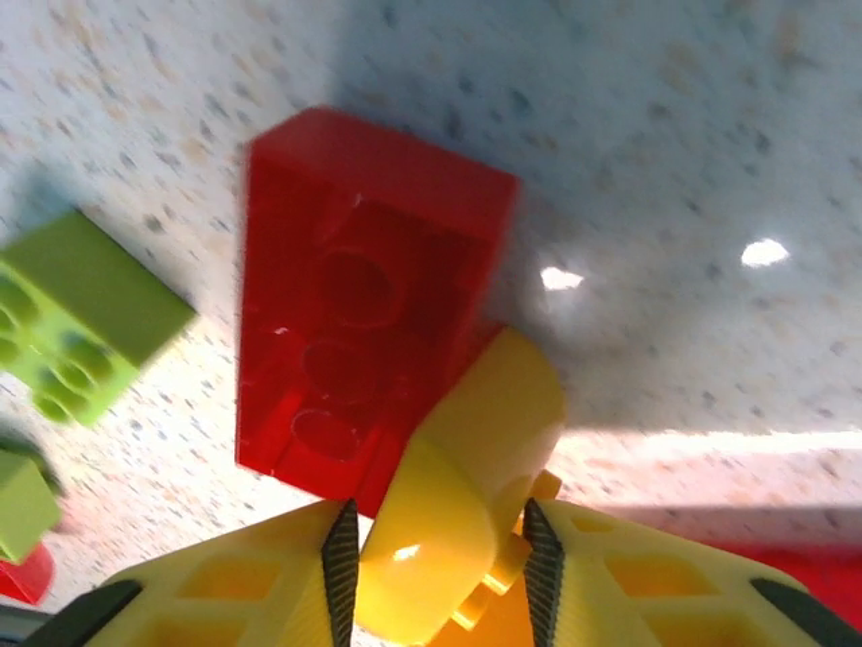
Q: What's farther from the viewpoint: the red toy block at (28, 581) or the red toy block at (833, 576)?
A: red toy block at (28, 581)
